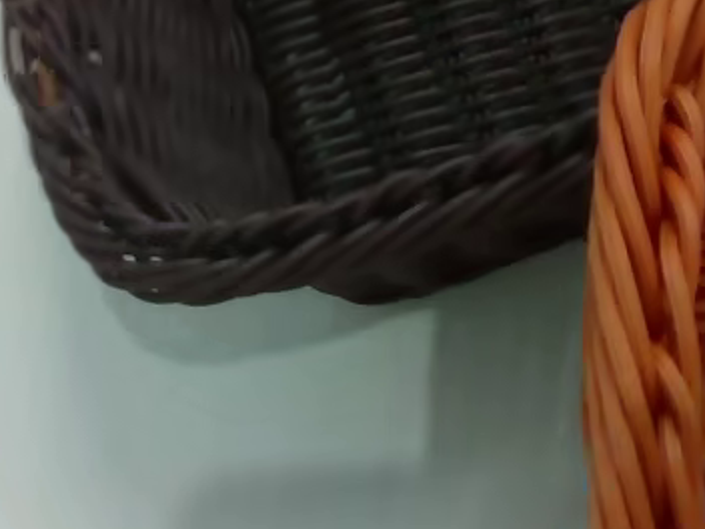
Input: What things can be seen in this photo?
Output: Two woven baskets on a pale surface
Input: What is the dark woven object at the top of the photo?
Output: Basket
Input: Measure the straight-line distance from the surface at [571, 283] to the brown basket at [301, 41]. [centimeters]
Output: 12.0
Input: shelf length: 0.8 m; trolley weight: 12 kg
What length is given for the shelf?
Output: 0.8 m
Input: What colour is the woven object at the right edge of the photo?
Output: It is orange.
